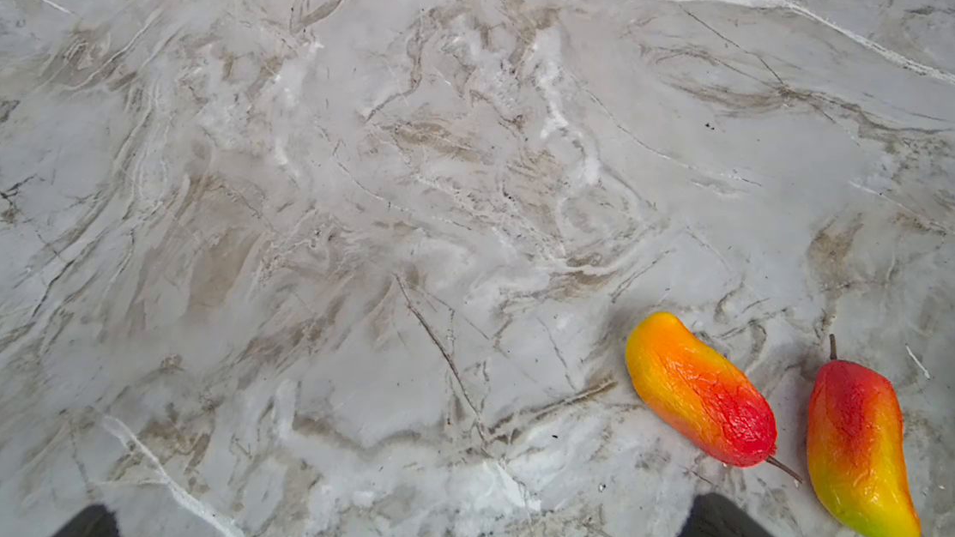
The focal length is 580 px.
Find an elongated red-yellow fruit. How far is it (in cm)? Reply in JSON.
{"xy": [694, 387], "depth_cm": 29.0}
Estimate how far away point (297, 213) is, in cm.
38.2
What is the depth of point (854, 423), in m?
0.28
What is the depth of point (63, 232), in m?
0.37
